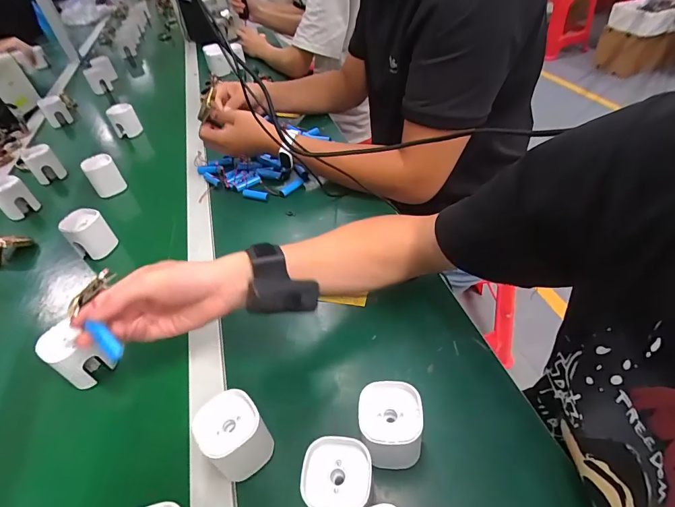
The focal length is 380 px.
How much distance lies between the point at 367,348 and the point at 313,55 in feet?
3.14

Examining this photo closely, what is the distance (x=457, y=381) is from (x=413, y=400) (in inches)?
3.79

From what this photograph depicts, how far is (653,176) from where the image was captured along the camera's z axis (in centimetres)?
21.6

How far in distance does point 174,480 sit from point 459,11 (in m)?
0.65

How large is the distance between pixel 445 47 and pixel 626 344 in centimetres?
42.8

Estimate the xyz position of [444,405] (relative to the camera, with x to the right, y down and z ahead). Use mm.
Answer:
(111, 156, 394)

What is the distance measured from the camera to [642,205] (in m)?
0.22

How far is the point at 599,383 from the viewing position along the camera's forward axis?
27.2cm

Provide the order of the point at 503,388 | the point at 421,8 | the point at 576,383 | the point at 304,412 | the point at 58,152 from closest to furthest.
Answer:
the point at 576,383
the point at 503,388
the point at 304,412
the point at 421,8
the point at 58,152

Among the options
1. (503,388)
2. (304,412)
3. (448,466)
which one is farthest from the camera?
(304,412)

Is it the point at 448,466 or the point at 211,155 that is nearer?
the point at 448,466

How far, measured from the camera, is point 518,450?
36.3 centimetres

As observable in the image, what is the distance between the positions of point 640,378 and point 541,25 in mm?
551

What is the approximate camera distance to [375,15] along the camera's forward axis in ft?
2.38

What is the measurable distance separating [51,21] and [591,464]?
2130 mm

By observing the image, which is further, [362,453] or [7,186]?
[7,186]

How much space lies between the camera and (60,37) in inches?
61.99

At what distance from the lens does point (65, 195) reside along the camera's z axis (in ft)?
2.88

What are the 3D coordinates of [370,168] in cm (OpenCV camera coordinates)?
(5.1, -13.1, 58.9)

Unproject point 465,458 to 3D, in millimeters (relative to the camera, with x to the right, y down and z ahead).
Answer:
(121, 195, 364)

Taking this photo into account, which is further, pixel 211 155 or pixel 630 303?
pixel 211 155

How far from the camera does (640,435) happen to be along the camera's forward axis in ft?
0.79

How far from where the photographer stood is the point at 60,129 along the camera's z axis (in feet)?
3.67
